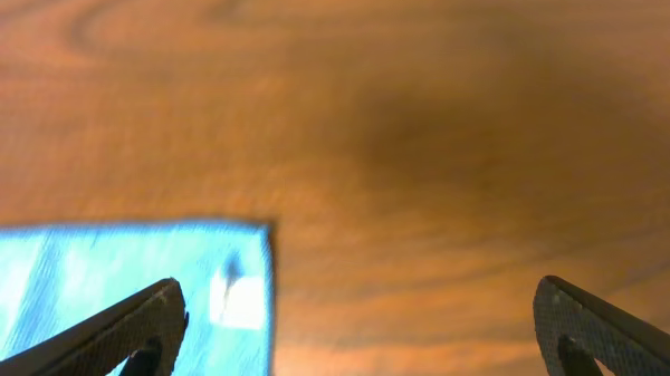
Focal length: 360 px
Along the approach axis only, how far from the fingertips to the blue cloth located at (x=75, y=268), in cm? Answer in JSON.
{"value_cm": 10.0}
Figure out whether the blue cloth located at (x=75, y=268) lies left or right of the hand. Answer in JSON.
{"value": "left"}
